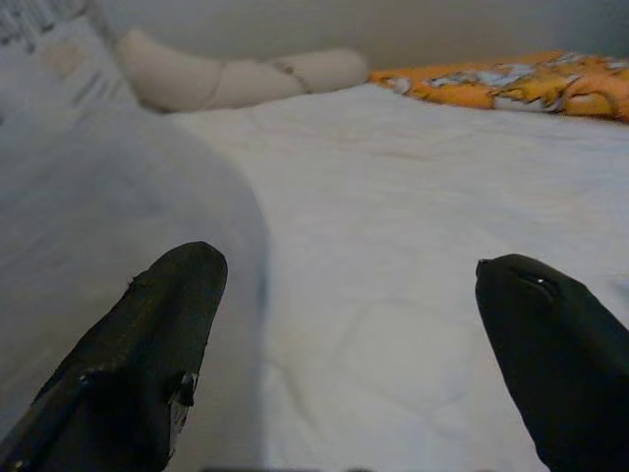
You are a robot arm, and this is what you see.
Please compare the point at (446, 246) and the point at (533, 80) and say which is nearer to the camera. -> The point at (446, 246) is nearer.
Please compare the point at (442, 222) and the point at (416, 109) and say which is nearer to the camera. -> The point at (442, 222) is nearer.
From this vantage point, how far off is the point at (543, 354)? A rough figure will do. -> Approximately 3 inches.
how far away is the point at (512, 266) from the camera in this shot
A rough figure will do. -> Approximately 3 inches.
does the point at (537, 347) exceed 2 inches in distance from the camera -> Yep.
Work out how far the point at (543, 354) is from the point at (533, 80). A rough figure will do. -> My estimate is 54 inches.
How far is the point at (416, 109) to the point at (446, 246)? A rough figure will do. -> Roughly 24 inches.
